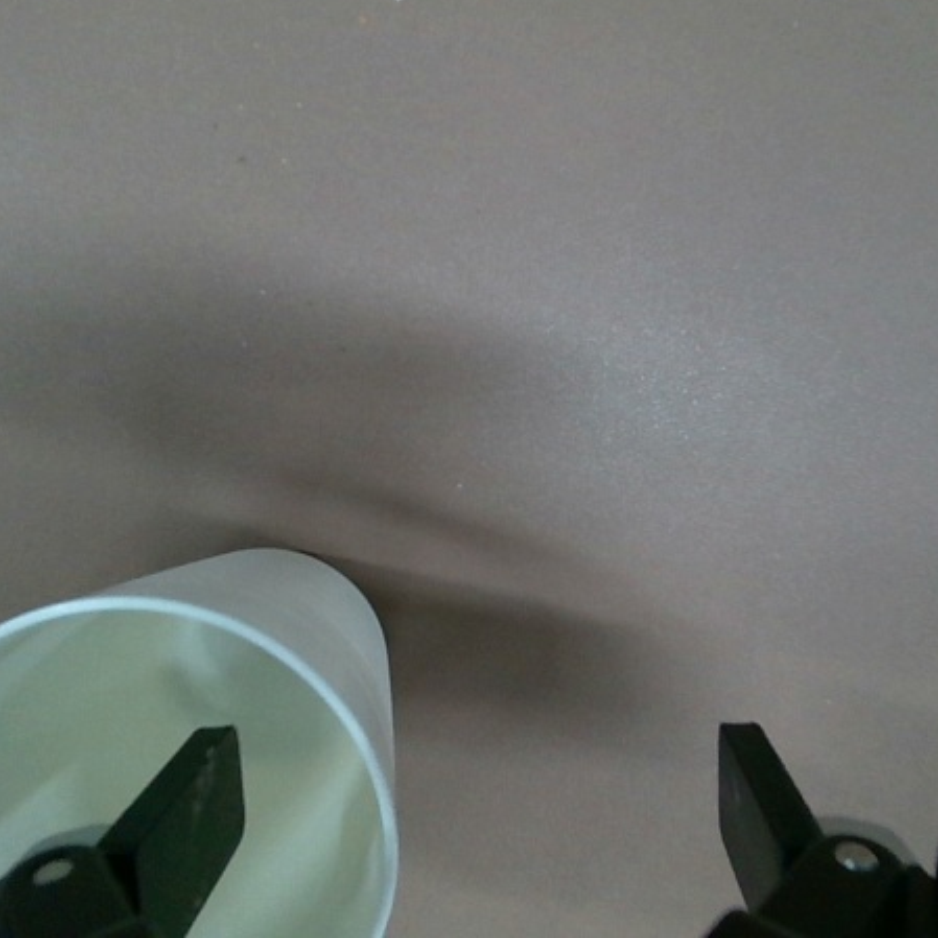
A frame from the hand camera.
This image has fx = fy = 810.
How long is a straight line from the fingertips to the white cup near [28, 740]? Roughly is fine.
about 8 cm
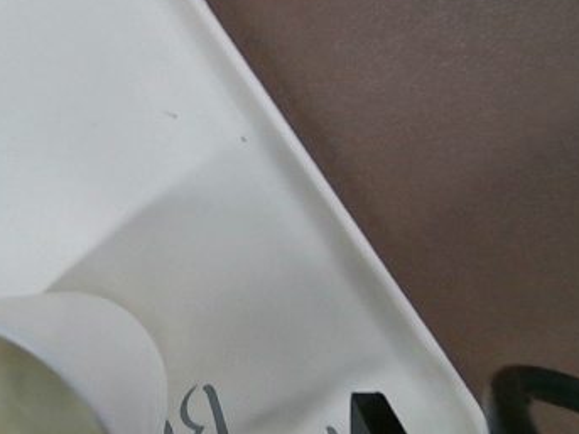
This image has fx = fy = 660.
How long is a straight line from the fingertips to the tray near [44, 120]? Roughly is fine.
about 9 cm
